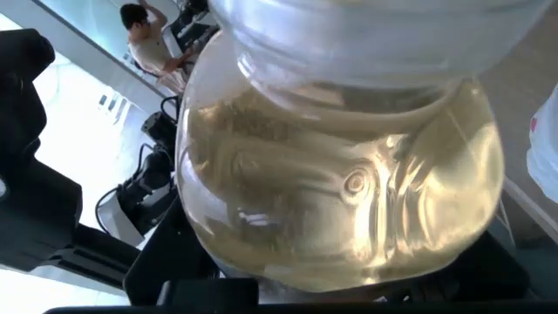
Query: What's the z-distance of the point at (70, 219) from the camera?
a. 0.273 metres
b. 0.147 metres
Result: a
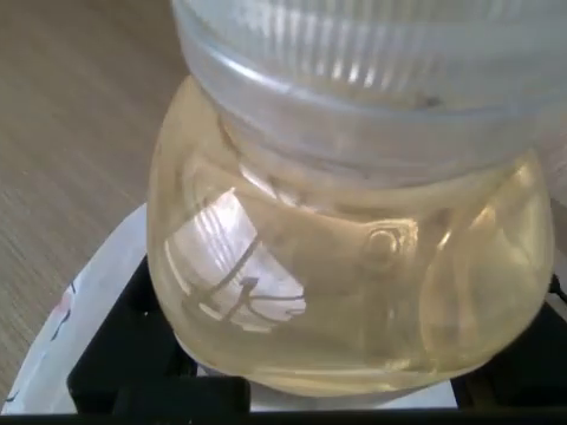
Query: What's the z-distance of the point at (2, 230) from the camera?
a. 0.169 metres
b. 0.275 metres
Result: b
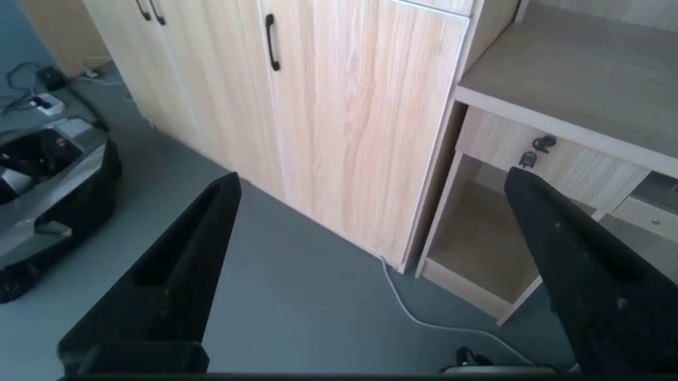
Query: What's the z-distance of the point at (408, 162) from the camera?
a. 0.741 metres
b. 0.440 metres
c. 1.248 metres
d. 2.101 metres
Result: a
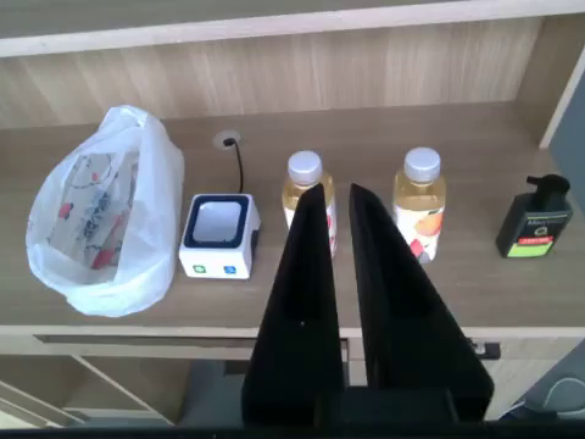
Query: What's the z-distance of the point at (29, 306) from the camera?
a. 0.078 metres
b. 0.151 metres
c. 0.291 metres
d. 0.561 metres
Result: d
